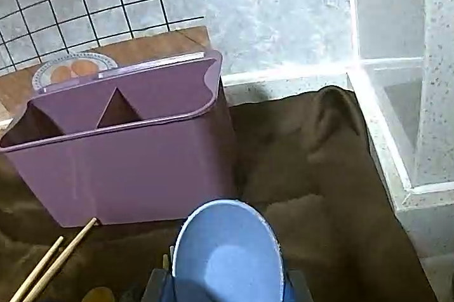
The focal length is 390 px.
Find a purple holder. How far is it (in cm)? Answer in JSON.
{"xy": [134, 144], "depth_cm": 27.2}
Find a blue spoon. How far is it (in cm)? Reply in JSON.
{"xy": [227, 259], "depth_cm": 11.3}
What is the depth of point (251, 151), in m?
0.364
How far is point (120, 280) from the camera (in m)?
0.290
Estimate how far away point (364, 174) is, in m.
0.262
